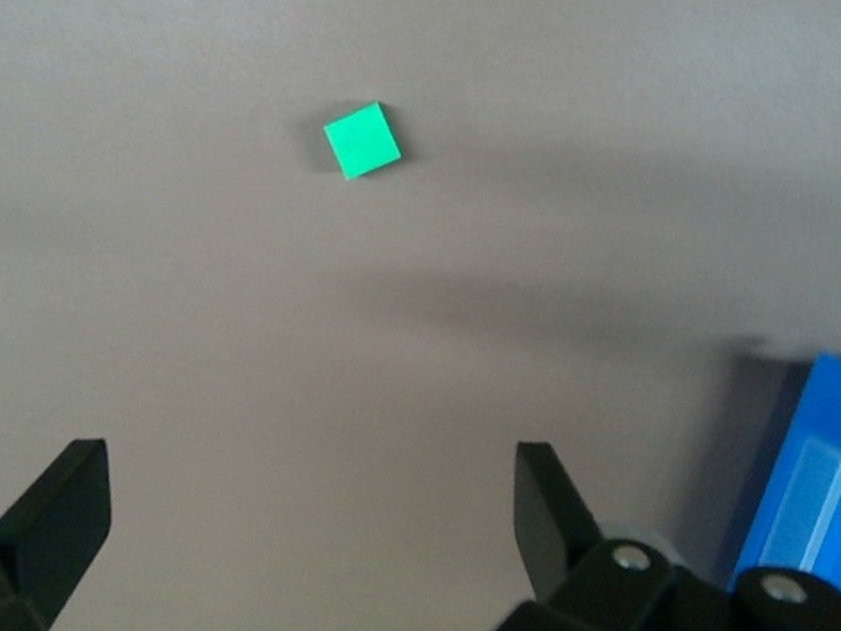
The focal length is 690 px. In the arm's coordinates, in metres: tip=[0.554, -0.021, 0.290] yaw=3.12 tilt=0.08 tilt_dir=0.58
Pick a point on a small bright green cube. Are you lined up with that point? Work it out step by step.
Small bright green cube: at (360, 138)
Going straight down, the gripper lands at: (371, 259)
Gap right in the image ≈ -0.005 m
Gap up in the image ≈ 0.080 m
Image right, in the arm's axes = (cos(yaw), sin(yaw)) = (cos(3.12), sin(3.12)) = (-1.000, 0.022)
Image up, in the arm's axes = (-sin(yaw), cos(yaw)) = (-0.022, -1.000)
Move = gap right × image right + gap up × image up = -0.005 × (-1.000, 0.022) + 0.080 × (-0.022, -1.000) = (0.003, -0.080) m
Goal = tip + move = (0.554, -0.021) + (0.003, -0.080) = (0.557, -0.101) m
Length of the move = √(0.003² + (-0.080)²) = 0.080 m
Lined up (within 0.02 m)? 0.080 ≥ 0.02, so no
